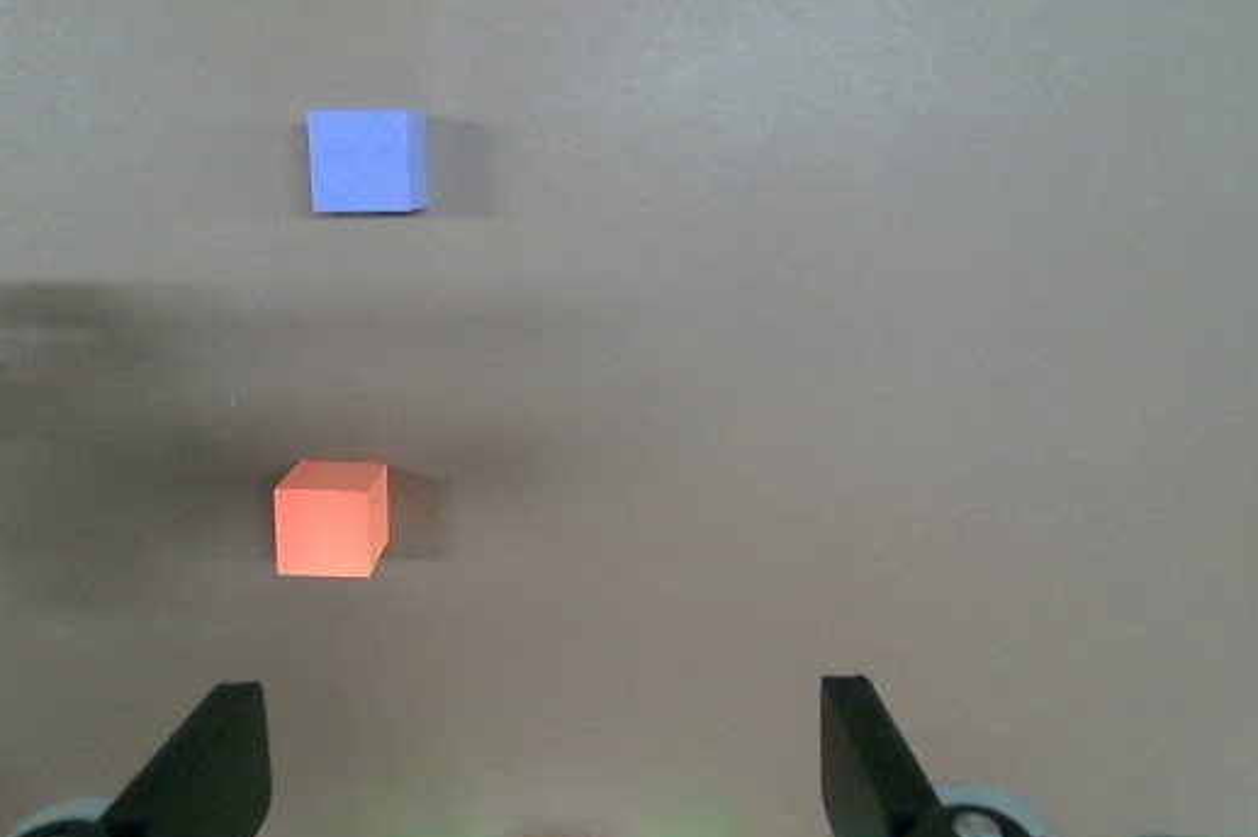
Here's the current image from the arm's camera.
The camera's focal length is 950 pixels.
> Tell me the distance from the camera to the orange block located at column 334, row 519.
about 61.1cm
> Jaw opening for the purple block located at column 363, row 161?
about 7.0cm
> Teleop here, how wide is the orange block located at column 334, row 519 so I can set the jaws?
about 7.9cm
